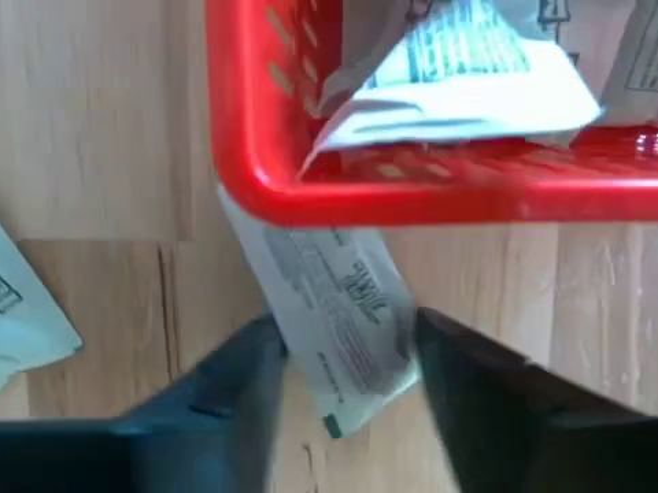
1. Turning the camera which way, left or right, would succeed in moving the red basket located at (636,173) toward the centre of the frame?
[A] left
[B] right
B
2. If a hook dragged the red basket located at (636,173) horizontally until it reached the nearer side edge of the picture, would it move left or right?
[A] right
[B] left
A
